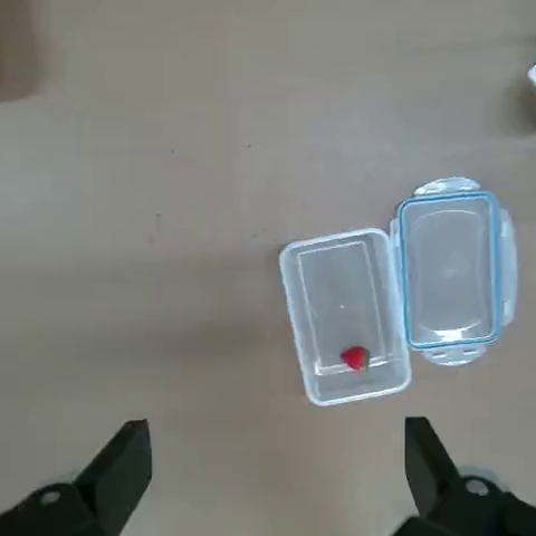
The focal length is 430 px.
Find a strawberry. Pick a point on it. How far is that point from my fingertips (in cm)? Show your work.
Where the fingertips would meet: at (281, 421), depth ~ 15.6 cm
Strawberry: at (357, 359), depth ~ 56.9 cm
Forward = object depth - fingertip depth = 56.9 - 15.6 = 41.3 cm
Right of the fingertips ~ 7.8 cm
Down from the fingertips ~ 6.3 cm
Total distance = sqrt(forward**2 + right**2 + down**2) = sqrt(41.3**2 + 7.8**2 + 6.3**2) = 42.5 cm
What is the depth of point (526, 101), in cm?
53.5
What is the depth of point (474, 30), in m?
0.521
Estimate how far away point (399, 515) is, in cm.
62.3
